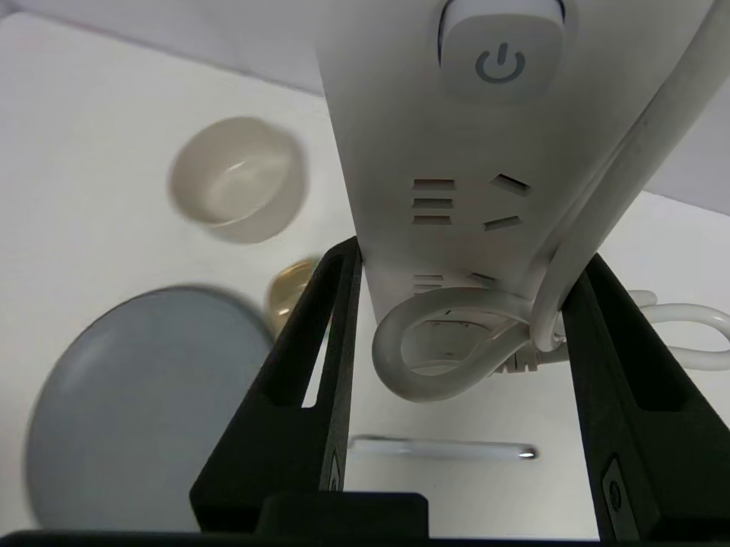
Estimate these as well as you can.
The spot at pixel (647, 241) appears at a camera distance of 413 mm.
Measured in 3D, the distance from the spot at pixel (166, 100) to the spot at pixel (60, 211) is 175 mm.
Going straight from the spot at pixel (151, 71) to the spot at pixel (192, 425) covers 458 mm.
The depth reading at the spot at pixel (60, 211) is 567 mm.
